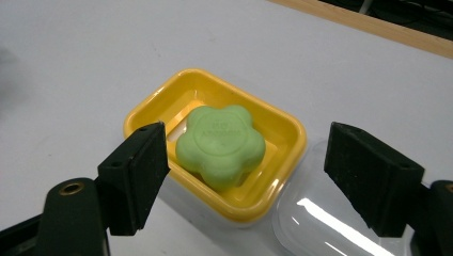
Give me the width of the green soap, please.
It's about 6.5cm across.
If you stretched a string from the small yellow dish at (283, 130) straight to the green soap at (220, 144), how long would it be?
Around 5.8cm.
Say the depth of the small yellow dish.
It's 19.1cm away.
